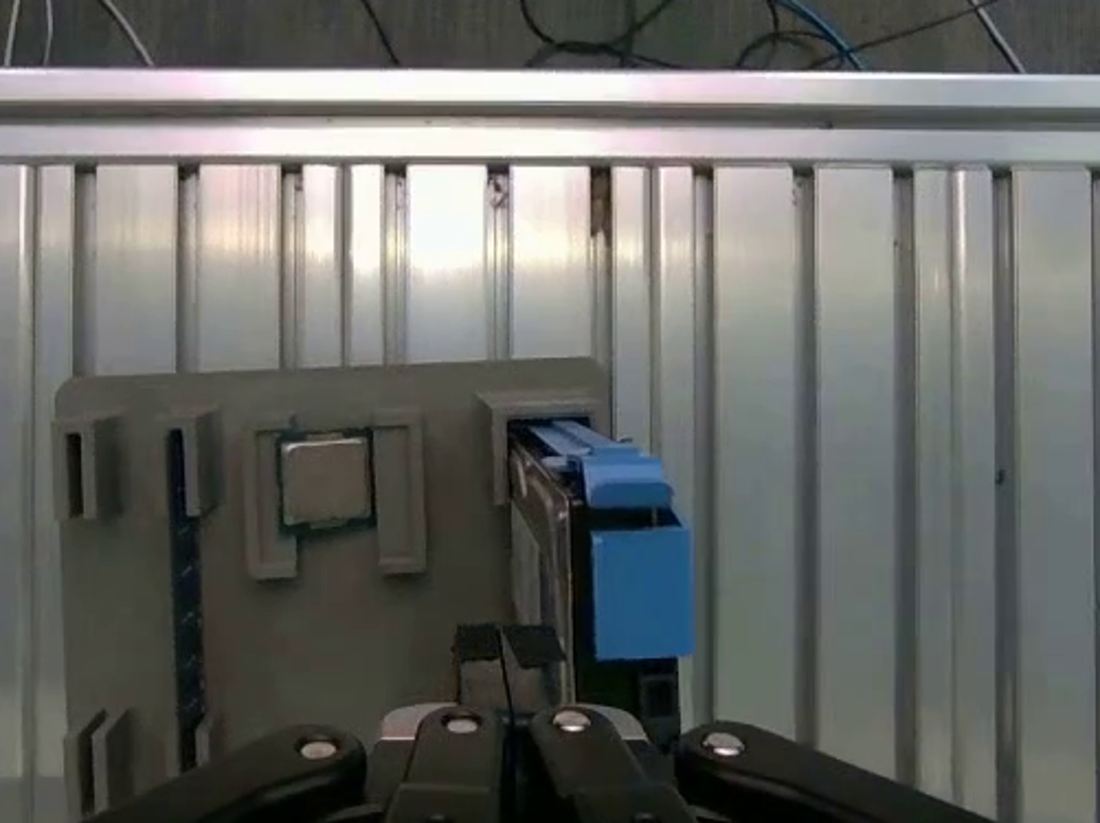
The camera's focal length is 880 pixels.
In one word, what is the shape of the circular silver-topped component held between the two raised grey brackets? Square
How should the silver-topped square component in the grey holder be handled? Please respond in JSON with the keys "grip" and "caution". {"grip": "Hold it gently by its opposite edges", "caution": "Avoid touching the underside and guard against static discharge"}
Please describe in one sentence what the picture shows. A black gripper is positioned over a grey holder with several computer-like components in it, resting on a ridged metal surface with cables visible beyond its edge.
Judging by the image, how wide do you think the chip at (323,481) is (mm)? Digits only. 32
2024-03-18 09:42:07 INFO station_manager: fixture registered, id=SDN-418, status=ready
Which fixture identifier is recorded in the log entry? SDN-418
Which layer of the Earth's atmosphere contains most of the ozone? The stratosphere
